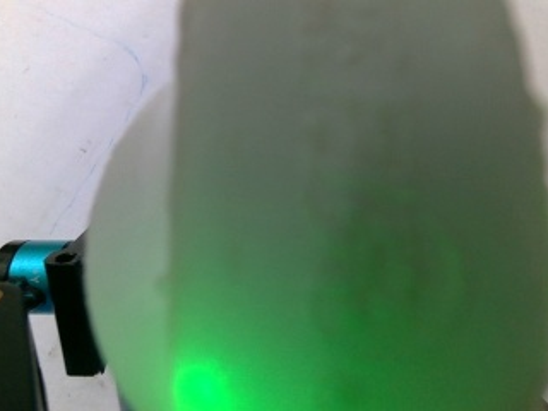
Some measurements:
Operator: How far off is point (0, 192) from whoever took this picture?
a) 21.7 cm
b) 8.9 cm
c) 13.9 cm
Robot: a
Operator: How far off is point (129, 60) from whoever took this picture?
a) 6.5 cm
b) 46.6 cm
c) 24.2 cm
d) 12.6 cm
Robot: c
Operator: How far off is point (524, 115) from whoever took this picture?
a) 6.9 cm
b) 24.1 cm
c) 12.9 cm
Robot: b
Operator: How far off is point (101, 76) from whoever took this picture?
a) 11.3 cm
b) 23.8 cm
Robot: b
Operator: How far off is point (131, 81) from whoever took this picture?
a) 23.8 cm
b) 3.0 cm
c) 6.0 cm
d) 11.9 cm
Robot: a
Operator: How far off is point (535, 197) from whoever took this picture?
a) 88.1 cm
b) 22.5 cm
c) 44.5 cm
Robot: b
